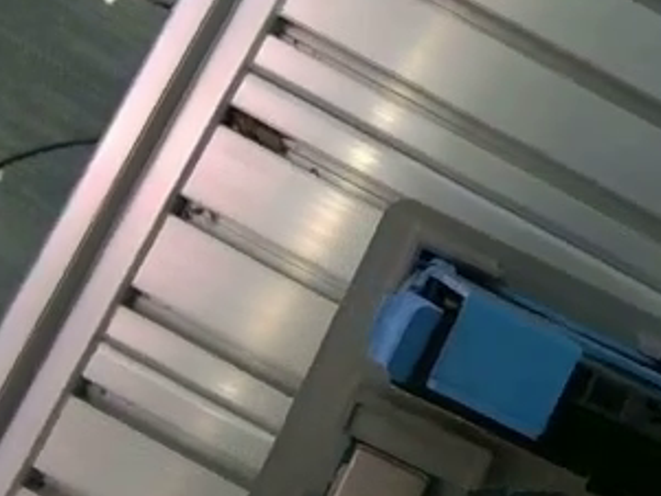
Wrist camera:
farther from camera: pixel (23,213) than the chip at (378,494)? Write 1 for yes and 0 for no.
1
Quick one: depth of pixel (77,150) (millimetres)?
1228
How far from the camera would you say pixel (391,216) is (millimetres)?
329
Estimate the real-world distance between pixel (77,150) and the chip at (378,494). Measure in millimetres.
996
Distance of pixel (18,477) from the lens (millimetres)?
363
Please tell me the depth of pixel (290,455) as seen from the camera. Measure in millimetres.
337
